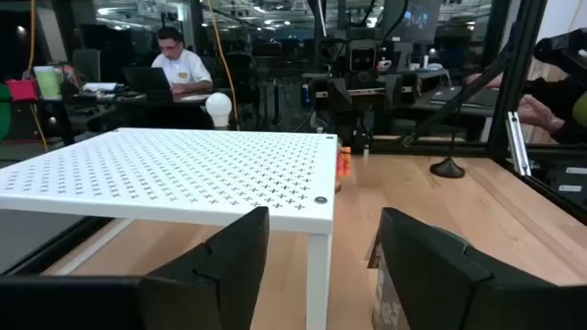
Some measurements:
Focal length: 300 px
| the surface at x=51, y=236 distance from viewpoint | 37.4 cm. |
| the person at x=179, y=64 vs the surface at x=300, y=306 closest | The surface at x=300, y=306. |
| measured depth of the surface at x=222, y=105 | 69.0 cm. |
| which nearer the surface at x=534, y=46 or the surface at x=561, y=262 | The surface at x=561, y=262. |
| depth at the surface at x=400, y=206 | 49.4 cm. |
